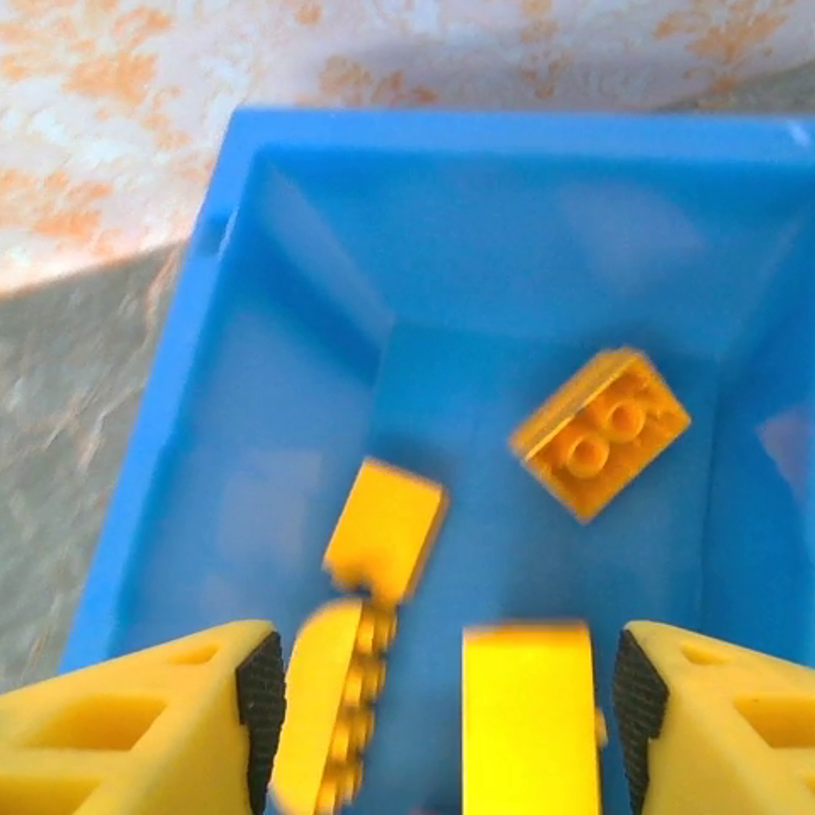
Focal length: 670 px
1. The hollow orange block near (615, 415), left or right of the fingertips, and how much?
50 mm right.
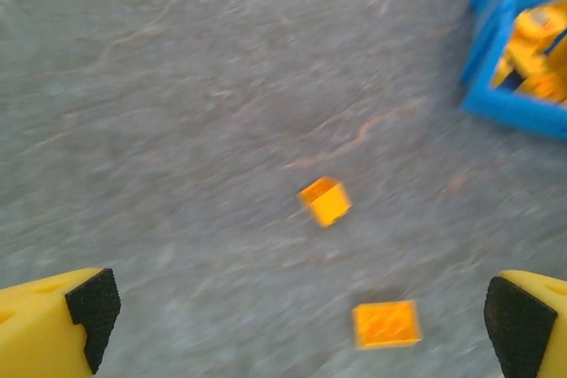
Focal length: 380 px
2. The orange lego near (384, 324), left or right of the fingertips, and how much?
70 mm right.
